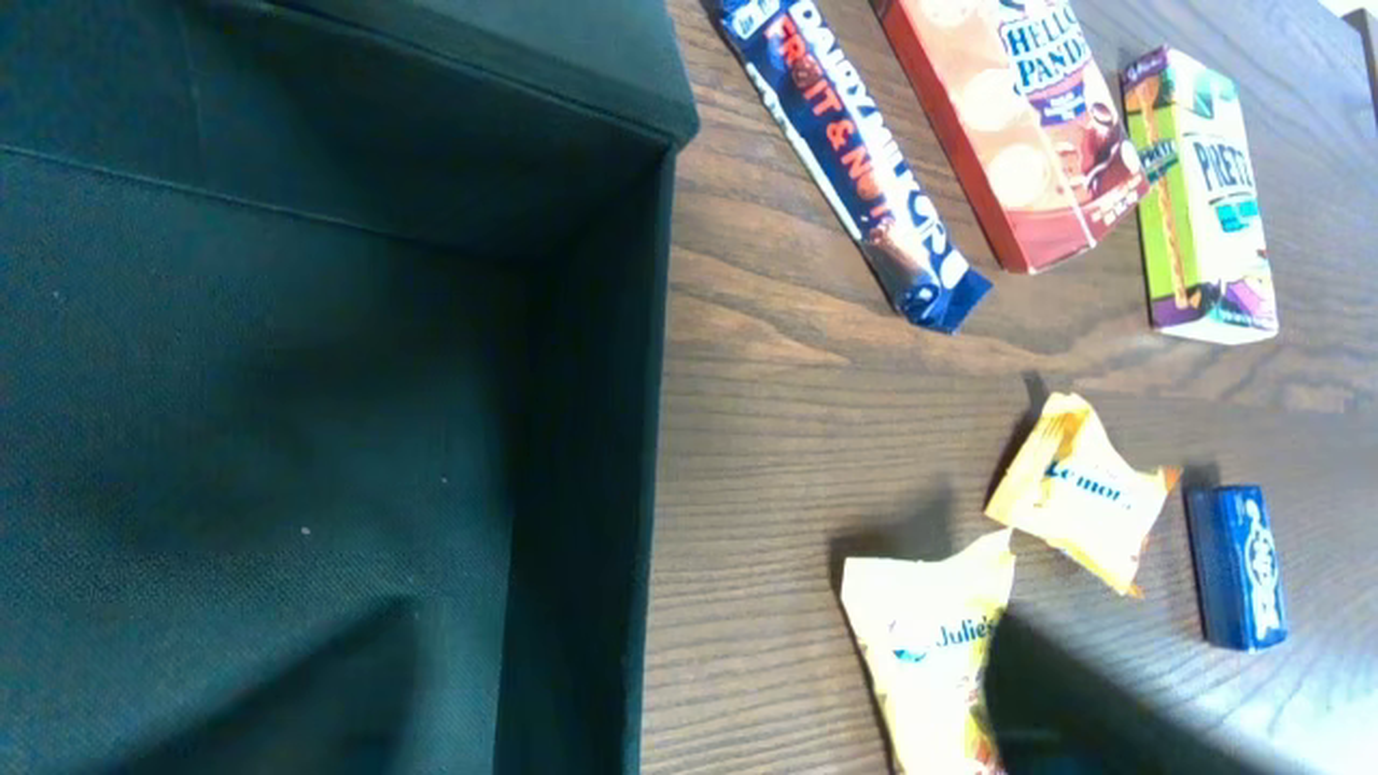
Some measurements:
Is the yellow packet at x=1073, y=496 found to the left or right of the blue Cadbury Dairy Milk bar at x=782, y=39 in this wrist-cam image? Right.
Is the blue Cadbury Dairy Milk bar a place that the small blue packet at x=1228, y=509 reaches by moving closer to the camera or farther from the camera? Closer.
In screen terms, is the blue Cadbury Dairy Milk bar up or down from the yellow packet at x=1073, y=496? Up.
